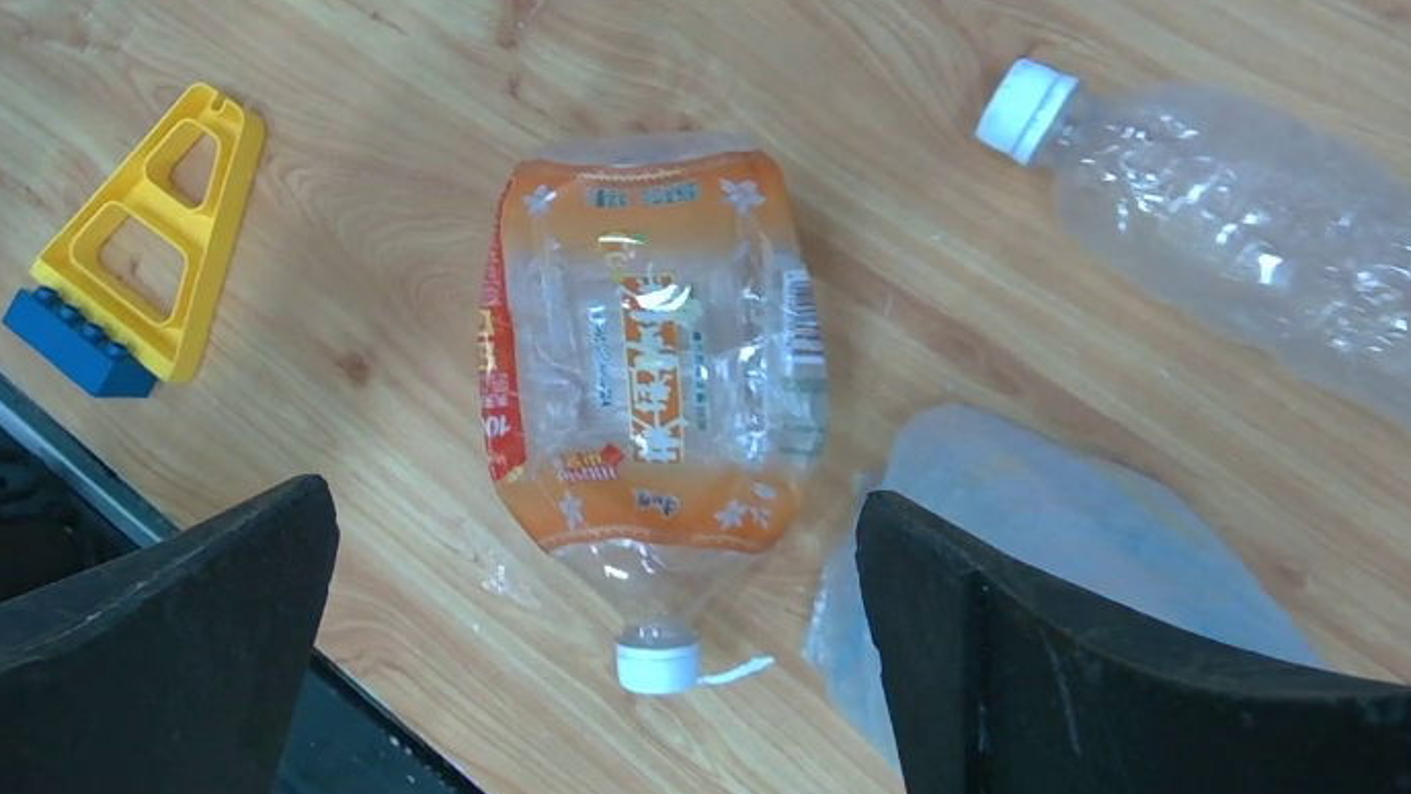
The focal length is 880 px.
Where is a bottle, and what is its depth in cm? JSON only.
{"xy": [1247, 214], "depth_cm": 26.2}
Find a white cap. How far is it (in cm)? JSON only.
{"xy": [1030, 95], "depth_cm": 28.8}
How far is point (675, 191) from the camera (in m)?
0.286
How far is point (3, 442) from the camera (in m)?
0.432
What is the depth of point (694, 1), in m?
0.358
